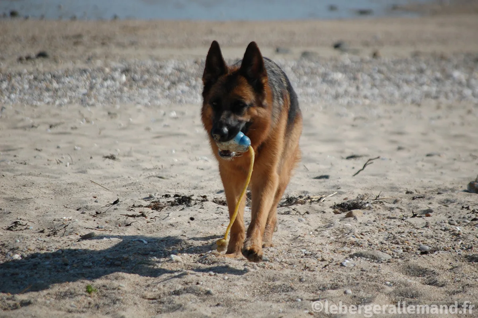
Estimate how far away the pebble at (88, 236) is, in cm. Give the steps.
Opposite edges: (80, 239), (95, 233)
Physical size ≈ 16.0 cm
Size in the image = √((95 − 80)² + (239 − 233)²) = 16 px
Focal length ≈ 1010 px
Distance = focal length × physical size ÷ size in the image = 1010 × 16.0 ÷ 16 = 1010.0 cm
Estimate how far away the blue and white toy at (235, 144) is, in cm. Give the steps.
Opposite edges: (219, 152), (249, 137)
Physical size ≈ 30.5 cm
Size in the image = √((249 − 219)² + (152 − 137)²) = 34 px
Distance = focal length × physical size ÷ size in the image = 1010 × 30.5 ÷ 34 = 906.0 cm
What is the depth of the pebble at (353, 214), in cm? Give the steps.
Opposite edges: (345, 214), (363, 214)
Physical size ≈ 20.4 cm
Size in the image = 363 − 345 = 18 px
Distance = focal length × physical size ÷ size in the image = 1010 × 20.4 ÷ 18 = 1144.7 cm
